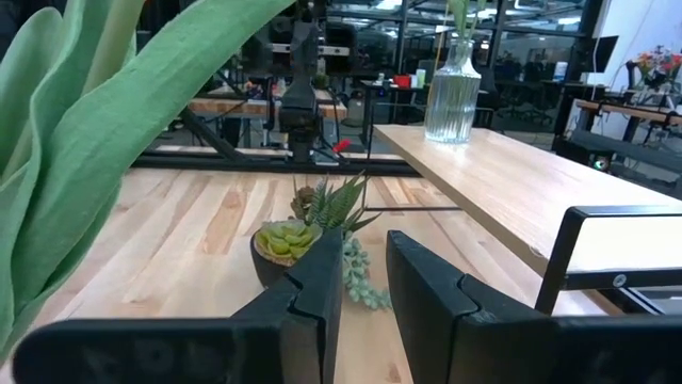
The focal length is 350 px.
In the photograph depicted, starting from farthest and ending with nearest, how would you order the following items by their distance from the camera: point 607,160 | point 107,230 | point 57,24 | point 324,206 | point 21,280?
point 607,160 → point 107,230 → point 324,206 → point 57,24 → point 21,280

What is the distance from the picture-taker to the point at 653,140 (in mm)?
3053

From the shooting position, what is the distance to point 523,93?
12.322 feet

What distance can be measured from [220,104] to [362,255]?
1.473m

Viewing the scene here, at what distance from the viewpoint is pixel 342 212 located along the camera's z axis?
363 millimetres

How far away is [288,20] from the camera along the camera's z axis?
1.407ft

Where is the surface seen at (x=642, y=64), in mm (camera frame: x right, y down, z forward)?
(2829, -1172, 3204)

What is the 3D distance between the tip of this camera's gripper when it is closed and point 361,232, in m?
0.415

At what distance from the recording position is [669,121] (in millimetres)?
2563

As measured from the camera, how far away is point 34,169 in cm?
6.6

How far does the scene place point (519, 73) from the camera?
3754mm

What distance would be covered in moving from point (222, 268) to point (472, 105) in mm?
373

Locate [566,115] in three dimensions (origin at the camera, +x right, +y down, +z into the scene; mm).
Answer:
(2346, -768, 3547)

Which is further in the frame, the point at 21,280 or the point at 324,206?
the point at 324,206

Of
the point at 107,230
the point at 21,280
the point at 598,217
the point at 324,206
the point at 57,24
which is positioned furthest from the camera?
the point at 107,230

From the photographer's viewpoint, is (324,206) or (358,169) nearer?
(324,206)

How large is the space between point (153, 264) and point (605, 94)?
419.3 cm

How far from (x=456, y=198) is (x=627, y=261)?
12.0 centimetres

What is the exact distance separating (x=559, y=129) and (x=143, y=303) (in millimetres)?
4196

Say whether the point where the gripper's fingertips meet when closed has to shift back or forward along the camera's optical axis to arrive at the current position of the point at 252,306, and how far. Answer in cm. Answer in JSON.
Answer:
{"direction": "back", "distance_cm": 4.8}

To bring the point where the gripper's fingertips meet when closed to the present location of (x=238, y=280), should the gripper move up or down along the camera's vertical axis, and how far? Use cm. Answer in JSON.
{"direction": "down", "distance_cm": 8.3}

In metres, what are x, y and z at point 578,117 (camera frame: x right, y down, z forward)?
(2.400, -0.726, 3.449)

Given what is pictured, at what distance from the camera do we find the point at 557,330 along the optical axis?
0.119ft

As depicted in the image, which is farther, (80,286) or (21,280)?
(80,286)

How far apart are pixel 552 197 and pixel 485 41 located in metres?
4.280

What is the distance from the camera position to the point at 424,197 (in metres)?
0.660

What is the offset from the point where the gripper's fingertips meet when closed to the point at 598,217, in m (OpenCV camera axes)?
(0.117, -0.005, 0.060)
